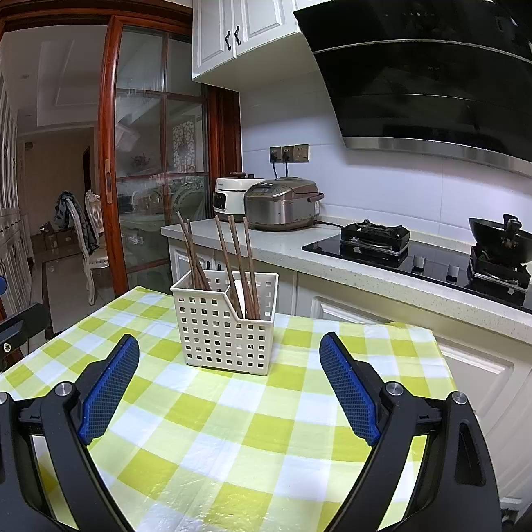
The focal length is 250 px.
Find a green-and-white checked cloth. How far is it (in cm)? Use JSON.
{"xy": [197, 449], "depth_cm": 25.2}
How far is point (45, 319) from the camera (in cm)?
12.6
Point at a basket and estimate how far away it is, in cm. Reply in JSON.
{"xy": [215, 339], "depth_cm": 37.3}
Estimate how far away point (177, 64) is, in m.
1.150
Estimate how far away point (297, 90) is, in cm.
105.3
